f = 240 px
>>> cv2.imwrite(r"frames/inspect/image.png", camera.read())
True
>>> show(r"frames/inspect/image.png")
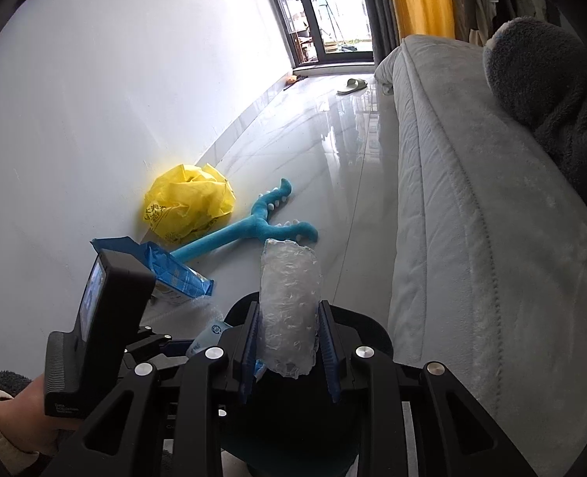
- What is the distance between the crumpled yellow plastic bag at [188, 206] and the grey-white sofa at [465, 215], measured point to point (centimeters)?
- 77.7 cm.
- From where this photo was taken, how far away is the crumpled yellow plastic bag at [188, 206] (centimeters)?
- 74.8 cm.
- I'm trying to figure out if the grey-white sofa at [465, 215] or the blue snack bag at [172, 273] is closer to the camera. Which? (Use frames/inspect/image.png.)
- The grey-white sofa.
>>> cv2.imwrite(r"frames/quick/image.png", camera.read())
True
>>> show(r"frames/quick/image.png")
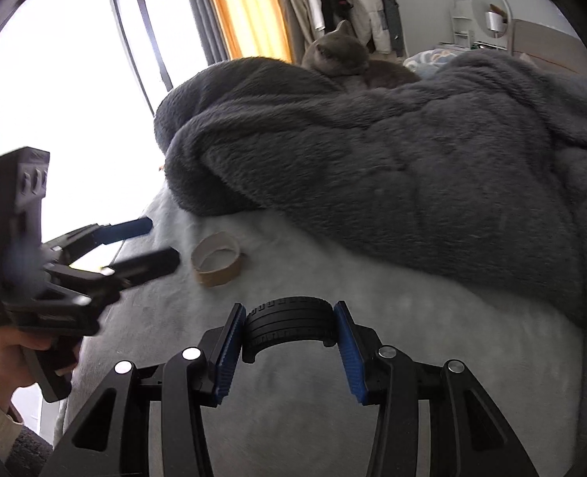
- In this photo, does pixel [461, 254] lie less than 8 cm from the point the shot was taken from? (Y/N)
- N.
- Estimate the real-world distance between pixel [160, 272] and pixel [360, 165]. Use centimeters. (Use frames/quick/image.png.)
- 15.6 cm.
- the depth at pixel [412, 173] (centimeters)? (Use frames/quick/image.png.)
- 15.5 cm.
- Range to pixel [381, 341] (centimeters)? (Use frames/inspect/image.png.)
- 23.5 cm.
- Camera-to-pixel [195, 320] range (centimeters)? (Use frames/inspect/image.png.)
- 62.5 cm.
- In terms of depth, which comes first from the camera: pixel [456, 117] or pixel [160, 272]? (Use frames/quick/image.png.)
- Pixel [160, 272].
